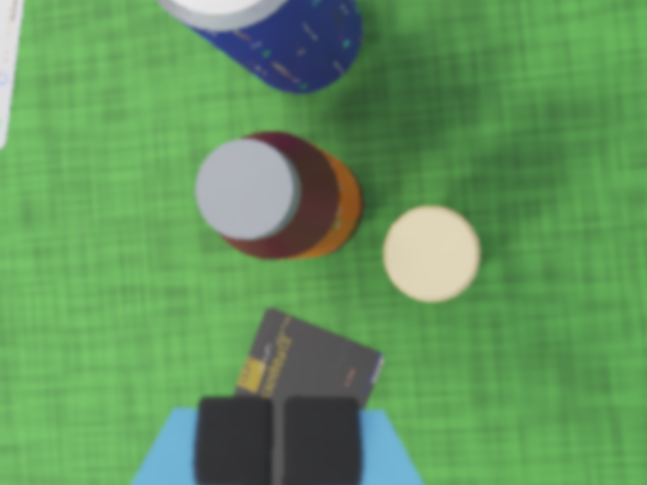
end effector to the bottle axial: 183 millimetres
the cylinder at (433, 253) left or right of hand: Right
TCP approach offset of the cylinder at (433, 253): 197 millimetres
